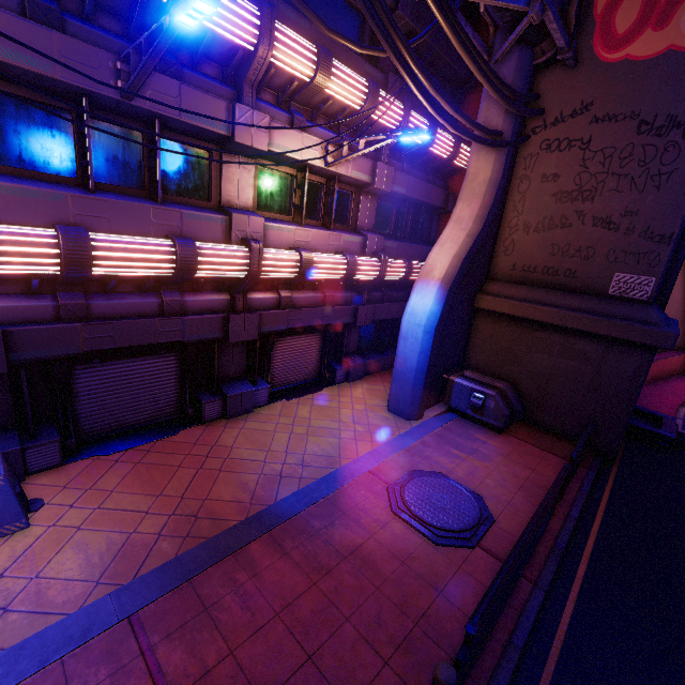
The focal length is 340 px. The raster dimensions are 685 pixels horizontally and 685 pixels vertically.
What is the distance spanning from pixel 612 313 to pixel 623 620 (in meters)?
7.49

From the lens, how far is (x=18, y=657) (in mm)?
4000

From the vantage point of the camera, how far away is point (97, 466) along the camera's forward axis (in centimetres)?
720

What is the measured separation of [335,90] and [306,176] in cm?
214

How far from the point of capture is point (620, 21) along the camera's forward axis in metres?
9.18

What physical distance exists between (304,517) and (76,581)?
3495mm

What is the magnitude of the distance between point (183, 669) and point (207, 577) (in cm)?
117

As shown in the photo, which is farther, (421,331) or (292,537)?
(421,331)

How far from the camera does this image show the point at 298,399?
1124 cm

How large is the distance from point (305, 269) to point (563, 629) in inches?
348

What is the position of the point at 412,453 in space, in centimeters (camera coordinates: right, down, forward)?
(186, 293, 907)

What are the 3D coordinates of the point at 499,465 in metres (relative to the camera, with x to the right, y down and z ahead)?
(4.13, 3.23, 9.03)

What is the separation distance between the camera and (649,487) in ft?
30.2

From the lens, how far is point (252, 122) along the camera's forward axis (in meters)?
7.76

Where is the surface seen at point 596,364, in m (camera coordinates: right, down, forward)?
(7.49, 0.65, 10.09)

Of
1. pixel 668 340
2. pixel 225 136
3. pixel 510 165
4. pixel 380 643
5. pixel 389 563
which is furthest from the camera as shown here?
pixel 510 165

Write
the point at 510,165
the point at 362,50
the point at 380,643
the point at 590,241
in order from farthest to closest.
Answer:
the point at 510,165 → the point at 590,241 → the point at 362,50 → the point at 380,643

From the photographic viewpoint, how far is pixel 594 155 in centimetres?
988

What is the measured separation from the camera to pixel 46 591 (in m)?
4.74

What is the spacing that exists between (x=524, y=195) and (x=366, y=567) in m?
11.6

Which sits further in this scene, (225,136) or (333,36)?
(225,136)

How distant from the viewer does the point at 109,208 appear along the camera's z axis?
6445 mm

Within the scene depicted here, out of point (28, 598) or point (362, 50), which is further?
point (362, 50)
